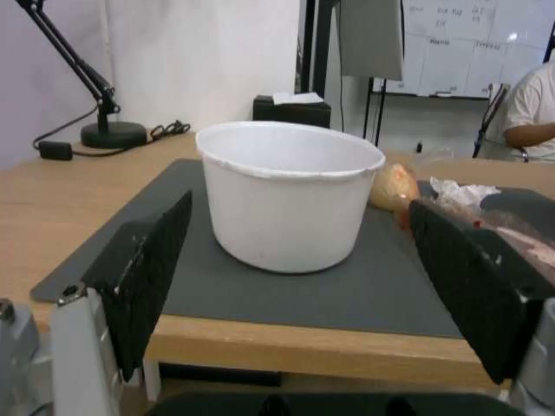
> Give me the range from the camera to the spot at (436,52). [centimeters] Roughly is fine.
248 centimeters
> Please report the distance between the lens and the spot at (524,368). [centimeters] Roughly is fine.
7 centimeters
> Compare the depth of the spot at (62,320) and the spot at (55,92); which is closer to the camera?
The spot at (62,320)
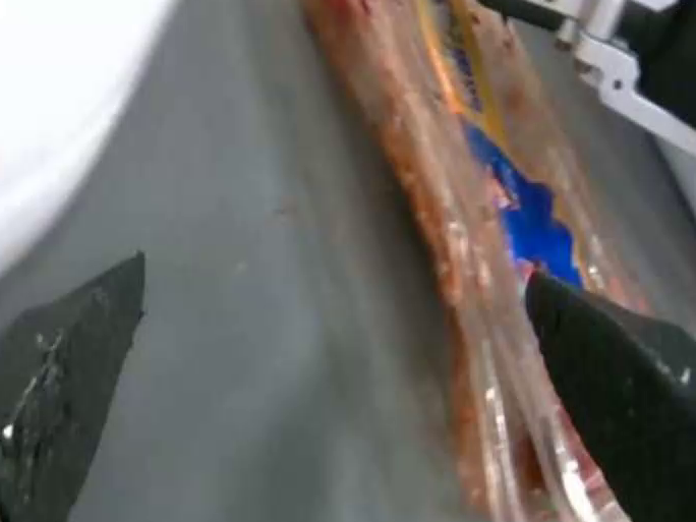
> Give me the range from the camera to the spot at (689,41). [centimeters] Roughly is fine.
16 centimeters
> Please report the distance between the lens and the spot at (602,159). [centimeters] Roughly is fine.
33 centimeters
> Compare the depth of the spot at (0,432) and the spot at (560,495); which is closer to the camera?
The spot at (0,432)
